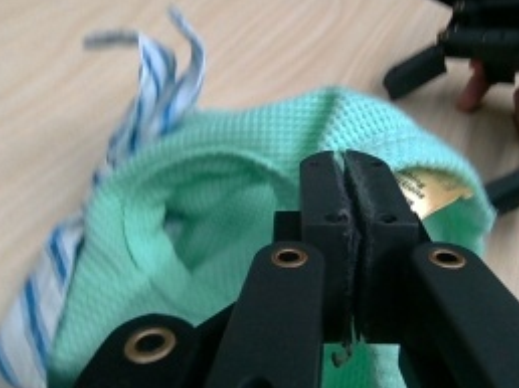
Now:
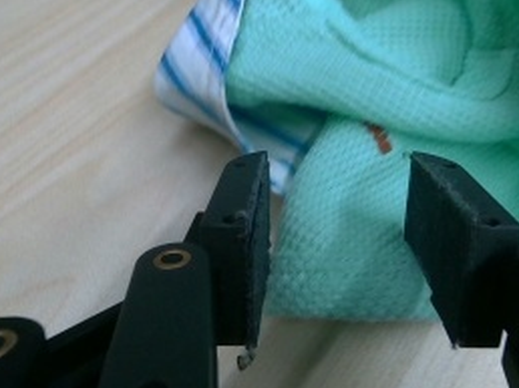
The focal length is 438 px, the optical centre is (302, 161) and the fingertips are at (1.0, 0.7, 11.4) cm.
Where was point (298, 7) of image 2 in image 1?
[123, 268]
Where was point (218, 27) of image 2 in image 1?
[45, 305]
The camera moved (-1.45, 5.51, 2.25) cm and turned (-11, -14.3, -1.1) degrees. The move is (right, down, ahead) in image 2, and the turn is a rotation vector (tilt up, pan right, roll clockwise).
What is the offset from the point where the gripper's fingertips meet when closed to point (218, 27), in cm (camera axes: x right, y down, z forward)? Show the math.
Same point in image 1: (45, 305)
Lens distortion: small
Without the rotation = (45, 305) rotated by (11, 14.3, 1.1) degrees = (181, 203)
Disparity in y = 203 - 27 = 176 px
Pixels from centre = 203 - 161 = 42 px
Depth = (focal length · move down - pixels from centre · move ahead) / disparity = (438 · 5.51 - 42 · 2.25) / 176 = (2413.38 - 94.5) / 176 = 2318.88 / 176 = 13.2 cm
Right of the camera = (x - centre x) · depth / focal length = (218 - 302) · 13.2 / 438 = -2.5 cm
Down from the camera = (y - centre y) · depth / focal length = (27 - 161) · 13.2 / 438 = -4.0 cm
Offset = (right, down, depth) - fingertips = (-2.5, -4.0, 13.2) - (1.0, 0.7, 11.4) = (-3.5, -4.7, 1.8) cm
Between the fingers? no
